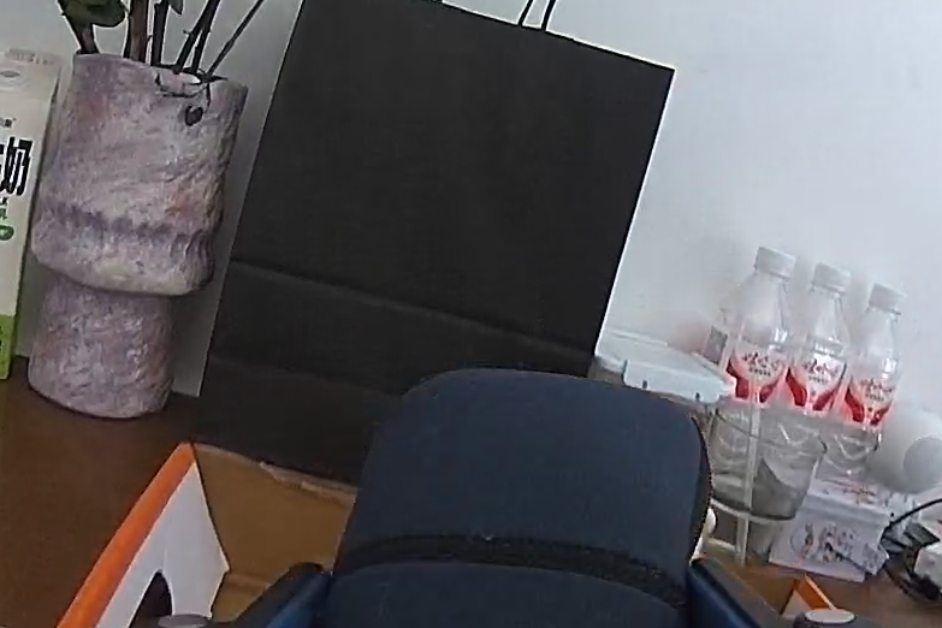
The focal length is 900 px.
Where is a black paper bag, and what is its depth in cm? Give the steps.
Position in the image: (445, 178)
Edges: (246, 200), (607, 303)
Size in pixels = sqrt((607 - 246)^2 + (303 - 200)^2) = 375 px
Physical size: about 25.0 cm
Distance from the camera = focal length * physical size / size in pixels = 900 * 25.0 / 375 = 60.0 cm
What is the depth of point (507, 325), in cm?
60.4
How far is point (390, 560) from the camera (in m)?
0.131
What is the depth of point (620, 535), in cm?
13.5
